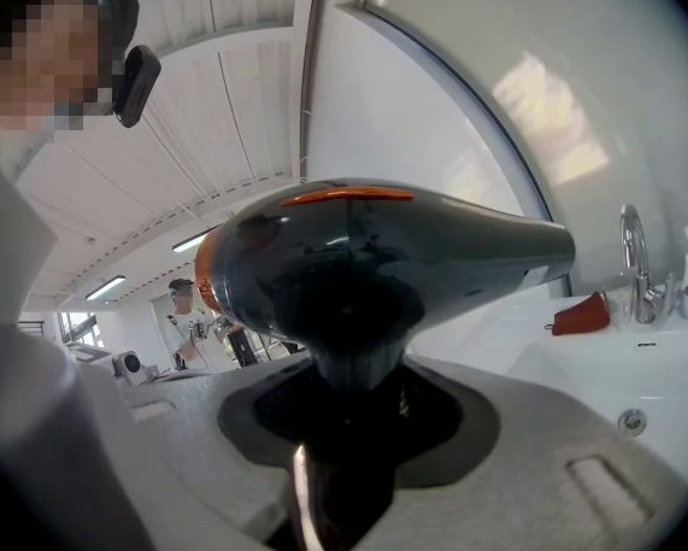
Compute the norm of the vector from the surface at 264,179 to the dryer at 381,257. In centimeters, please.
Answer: Roughly 294.3 cm.
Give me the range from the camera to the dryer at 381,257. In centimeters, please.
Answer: Roughly 6.9 cm.
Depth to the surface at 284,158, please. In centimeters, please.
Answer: Roughly 213.4 cm.
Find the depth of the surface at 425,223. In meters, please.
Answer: Roughly 0.066 m.
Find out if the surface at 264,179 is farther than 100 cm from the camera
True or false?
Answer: True.
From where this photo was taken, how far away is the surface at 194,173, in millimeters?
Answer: Roughly 1630 mm.
